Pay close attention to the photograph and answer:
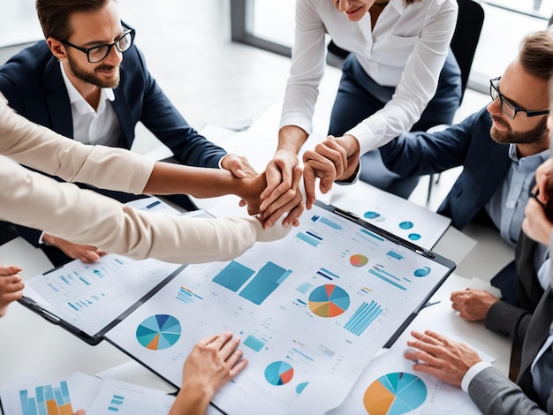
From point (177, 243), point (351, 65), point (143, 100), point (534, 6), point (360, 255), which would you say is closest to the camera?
point (177, 243)

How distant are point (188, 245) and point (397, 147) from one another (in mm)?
1008

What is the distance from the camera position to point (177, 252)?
4.12ft

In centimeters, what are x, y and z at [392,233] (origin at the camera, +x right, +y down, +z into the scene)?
(31, 7, 160)

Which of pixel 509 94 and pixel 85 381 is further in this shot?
pixel 509 94

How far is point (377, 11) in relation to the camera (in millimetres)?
2023

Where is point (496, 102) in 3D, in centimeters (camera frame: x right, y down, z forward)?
(62, -30, 168)

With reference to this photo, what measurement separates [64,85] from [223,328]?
93 centimetres

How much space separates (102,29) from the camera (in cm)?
172

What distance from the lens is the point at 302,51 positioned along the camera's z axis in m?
2.05

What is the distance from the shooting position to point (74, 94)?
1.81 meters

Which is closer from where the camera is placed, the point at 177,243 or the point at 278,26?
the point at 177,243

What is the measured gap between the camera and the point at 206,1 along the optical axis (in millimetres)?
4355

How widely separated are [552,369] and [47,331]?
1.12 meters

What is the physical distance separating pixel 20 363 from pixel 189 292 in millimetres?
400

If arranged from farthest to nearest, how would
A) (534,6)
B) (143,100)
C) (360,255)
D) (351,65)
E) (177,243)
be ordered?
(534,6), (351,65), (143,100), (360,255), (177,243)

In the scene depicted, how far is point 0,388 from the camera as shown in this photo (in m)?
1.25

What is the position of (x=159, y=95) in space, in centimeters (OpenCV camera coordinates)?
(-40, -39, 206)

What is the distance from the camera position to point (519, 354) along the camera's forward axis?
1.44 metres

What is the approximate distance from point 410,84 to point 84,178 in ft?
3.60

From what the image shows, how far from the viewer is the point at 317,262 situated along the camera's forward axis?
1491 mm

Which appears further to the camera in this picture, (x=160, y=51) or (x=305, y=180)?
(x=160, y=51)

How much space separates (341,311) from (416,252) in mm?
272
